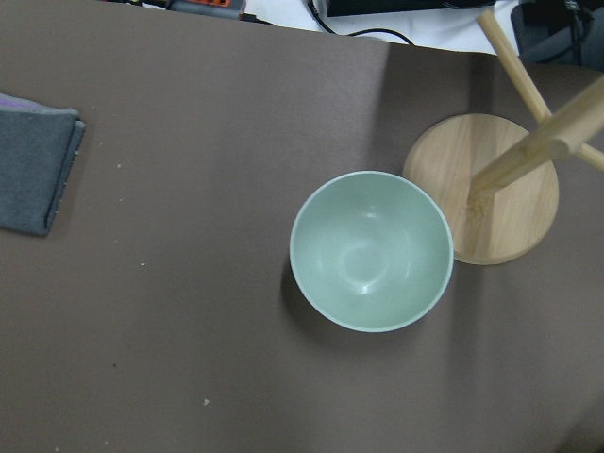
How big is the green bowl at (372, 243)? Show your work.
Actual size: about 13.4 cm
Edge pixels: (313, 193), (428, 308)
Apparent size = sqrt((428 - 313)^2 + (308 - 193)^2) = 163 px
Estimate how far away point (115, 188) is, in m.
0.428
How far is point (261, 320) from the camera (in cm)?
40.2
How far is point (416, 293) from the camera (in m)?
0.375
